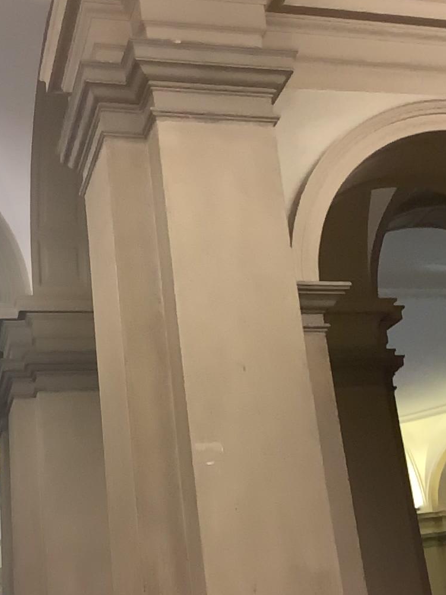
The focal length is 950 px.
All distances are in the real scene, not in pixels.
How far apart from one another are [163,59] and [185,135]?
35 cm

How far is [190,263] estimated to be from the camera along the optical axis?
12.5ft

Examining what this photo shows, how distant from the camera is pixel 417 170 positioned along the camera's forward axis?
494 centimetres

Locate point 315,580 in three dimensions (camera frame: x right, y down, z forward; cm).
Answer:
(34, 104, 347)

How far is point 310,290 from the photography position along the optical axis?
13.3 ft

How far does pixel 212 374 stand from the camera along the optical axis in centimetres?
367

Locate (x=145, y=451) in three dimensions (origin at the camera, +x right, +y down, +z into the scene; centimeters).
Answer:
(-31, 61, 373)

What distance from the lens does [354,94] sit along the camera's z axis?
464cm

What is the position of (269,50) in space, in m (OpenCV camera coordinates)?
(0.21, -1.13, 4.40)

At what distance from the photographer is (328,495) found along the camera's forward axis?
3631mm

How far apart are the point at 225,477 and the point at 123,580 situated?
2.37ft

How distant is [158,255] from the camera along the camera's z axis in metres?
3.82

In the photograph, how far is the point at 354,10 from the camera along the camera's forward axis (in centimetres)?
472

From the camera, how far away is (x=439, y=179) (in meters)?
5.02
